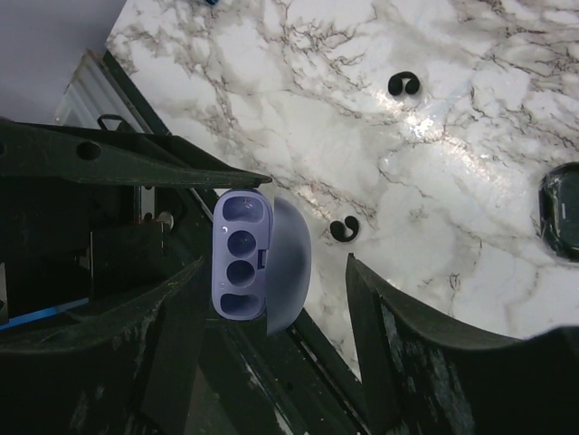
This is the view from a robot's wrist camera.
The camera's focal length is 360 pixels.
Which way, left or right, should you tell someone standing in front of the camera and facing it to turn so the glossy black earbud at (394,83) is straight ahead?
Answer: left
A vertical line starts at the photo's centre and slides sideways. To cross the glossy black earbud at (394,83) before reaching a side edge, which way should it slide, right or left?
Answer: right
